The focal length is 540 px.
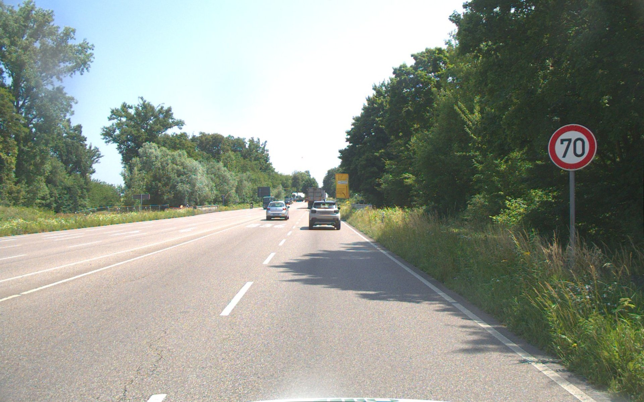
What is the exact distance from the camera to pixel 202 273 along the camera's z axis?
1188 centimetres

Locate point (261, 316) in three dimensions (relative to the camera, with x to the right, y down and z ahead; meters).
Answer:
(-0.90, 1.55, 7.37)

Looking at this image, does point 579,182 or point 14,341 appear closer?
point 14,341

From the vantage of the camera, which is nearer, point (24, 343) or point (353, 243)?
point (24, 343)

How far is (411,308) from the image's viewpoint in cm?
794

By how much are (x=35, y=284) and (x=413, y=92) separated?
3854 centimetres

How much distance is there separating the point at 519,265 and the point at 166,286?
6.32 metres

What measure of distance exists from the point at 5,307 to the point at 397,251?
10900mm

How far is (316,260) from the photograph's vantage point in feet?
47.6

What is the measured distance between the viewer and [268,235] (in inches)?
1013

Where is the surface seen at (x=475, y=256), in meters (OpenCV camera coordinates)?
(2.70, 1.01, 9.83)

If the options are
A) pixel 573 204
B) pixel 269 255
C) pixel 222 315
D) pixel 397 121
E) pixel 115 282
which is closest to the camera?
pixel 222 315

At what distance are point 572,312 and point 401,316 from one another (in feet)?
7.93

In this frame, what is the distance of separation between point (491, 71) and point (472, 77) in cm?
96

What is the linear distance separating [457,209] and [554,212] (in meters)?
21.8

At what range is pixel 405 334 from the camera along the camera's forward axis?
6410mm

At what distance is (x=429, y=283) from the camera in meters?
10.4

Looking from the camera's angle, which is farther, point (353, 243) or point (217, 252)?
point (353, 243)

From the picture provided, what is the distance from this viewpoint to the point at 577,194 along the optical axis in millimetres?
20047

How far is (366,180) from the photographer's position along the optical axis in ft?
260

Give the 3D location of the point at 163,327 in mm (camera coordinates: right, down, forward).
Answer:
(-2055, 1551, 6803)

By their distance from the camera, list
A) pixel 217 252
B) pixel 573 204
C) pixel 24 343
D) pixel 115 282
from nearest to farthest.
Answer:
pixel 24 343 → pixel 115 282 → pixel 217 252 → pixel 573 204

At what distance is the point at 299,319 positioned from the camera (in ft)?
23.8
